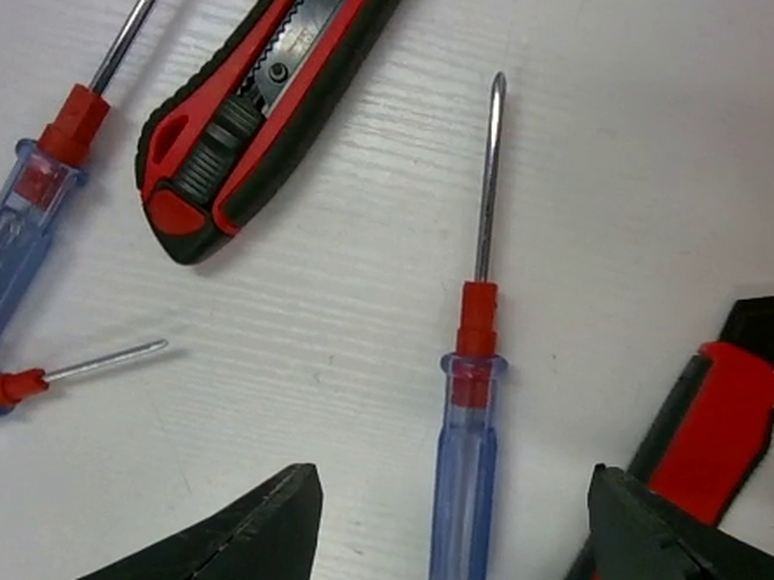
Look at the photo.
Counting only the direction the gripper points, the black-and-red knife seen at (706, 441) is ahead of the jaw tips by 3.9 cm.
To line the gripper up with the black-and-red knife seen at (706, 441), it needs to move 7.5 cm to the right.
